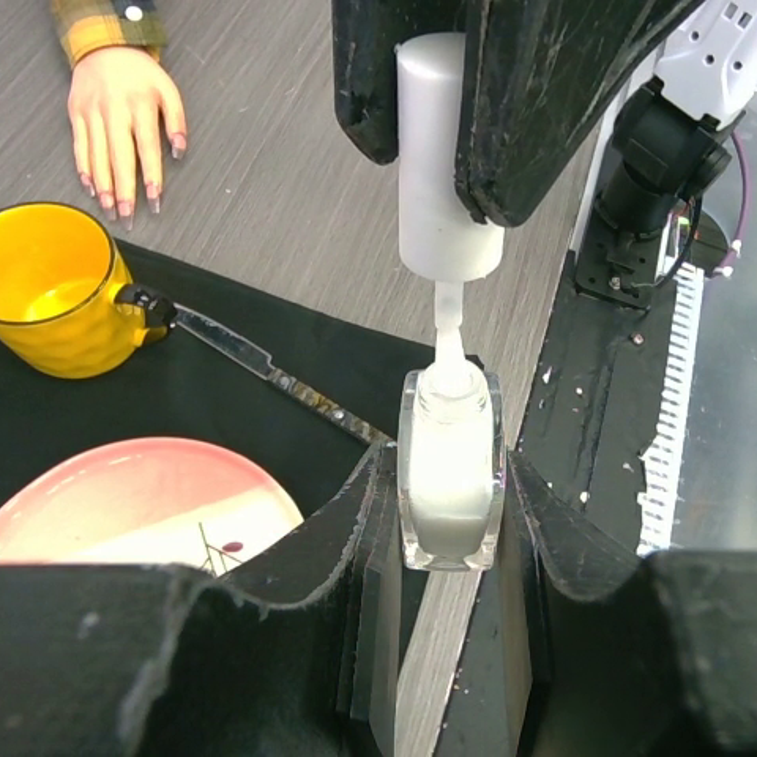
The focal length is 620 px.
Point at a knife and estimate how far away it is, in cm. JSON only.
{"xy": [229, 343], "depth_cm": 44.6}
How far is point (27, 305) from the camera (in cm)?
42.0
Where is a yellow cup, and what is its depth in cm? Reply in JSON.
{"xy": [43, 275], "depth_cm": 41.7}
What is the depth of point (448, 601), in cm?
40.6
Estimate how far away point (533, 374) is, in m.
0.491
